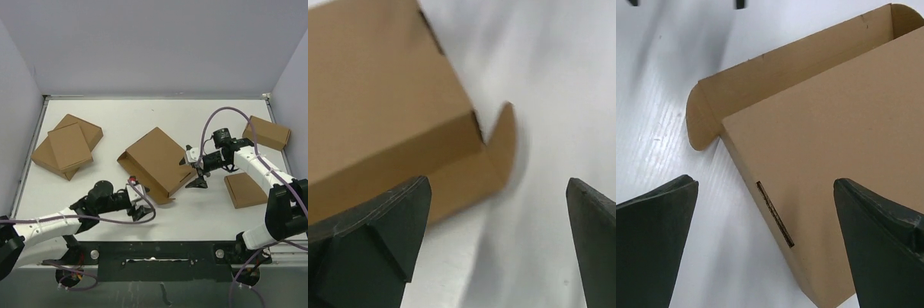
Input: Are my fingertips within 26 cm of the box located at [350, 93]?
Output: Yes.
